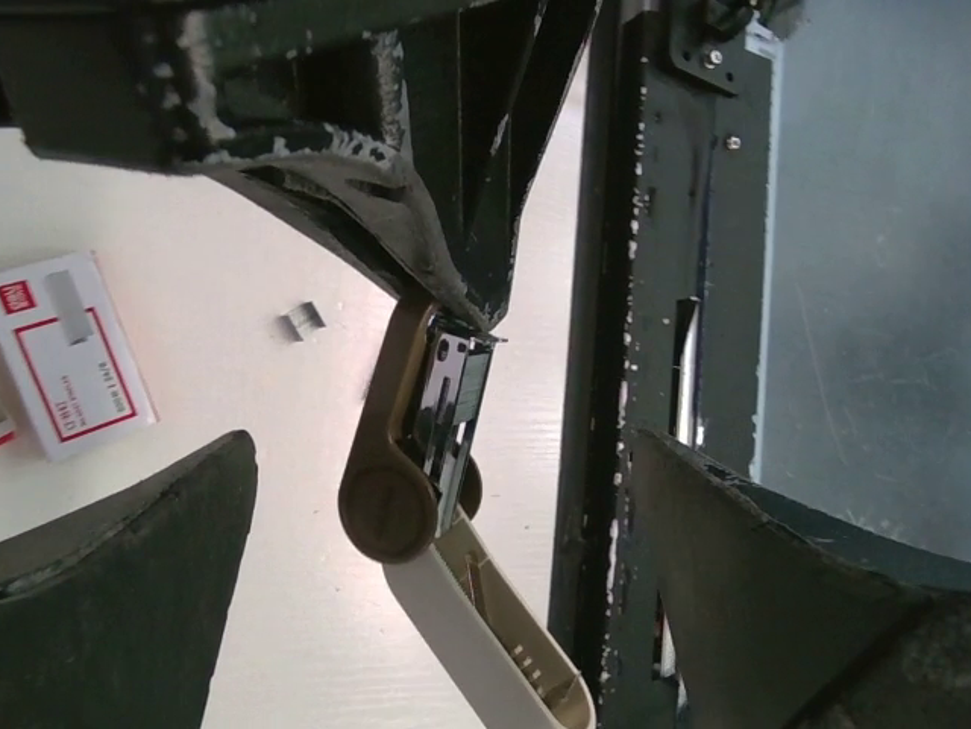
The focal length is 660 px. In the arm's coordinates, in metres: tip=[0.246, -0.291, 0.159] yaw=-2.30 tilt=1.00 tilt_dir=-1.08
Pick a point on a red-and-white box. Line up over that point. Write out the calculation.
Red-and-white box: pixel (47, 304)
Going straight down, the gripper lands at: (443, 445)
Error right in the image ≈ -0.085 m
Error up in the image ≈ 0.043 m
Image right, in the arm's axes = (cos(yaw), sin(yaw)) = (cos(-2.30), sin(-2.30)) = (-0.666, -0.746)
Image up, in the arm's axes = (-sin(yaw), cos(yaw)) = (0.746, -0.666)
Move = error right * image right + error up * image up = -0.085 * (-0.666, -0.746) + 0.043 * (0.746, -0.666) = (0.089, 0.035) m
New position = tip + move = (0.246, -0.291) + (0.089, 0.035) = (0.335, -0.256) m
Distance to move = sqrt(0.089^2 + 0.035^2) = 0.096 m
Lined up to begin with (within 0.02 m)? 0.096 >= 0.02, so no
